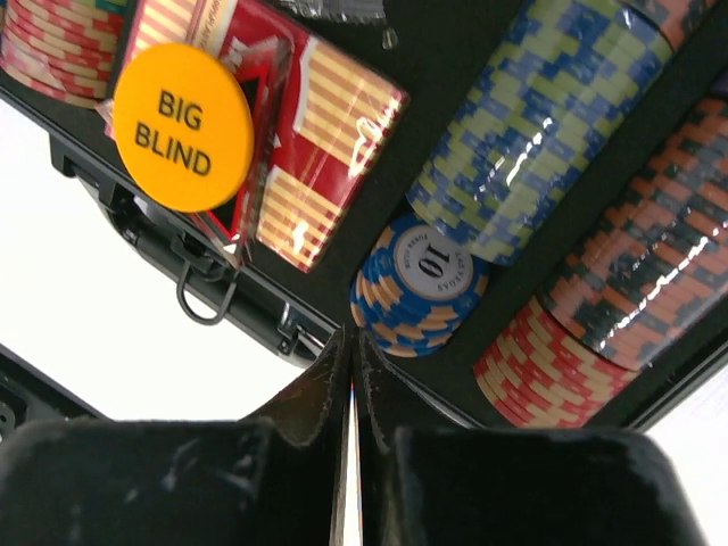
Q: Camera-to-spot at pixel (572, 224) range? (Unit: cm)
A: 12.8 centimeters.
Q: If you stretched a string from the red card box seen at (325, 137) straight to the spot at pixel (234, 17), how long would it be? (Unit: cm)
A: 4.4 centimeters.
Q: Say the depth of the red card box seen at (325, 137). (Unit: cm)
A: 13.4 centimeters.
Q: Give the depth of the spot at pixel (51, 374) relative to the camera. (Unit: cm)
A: 30.3 centimeters.
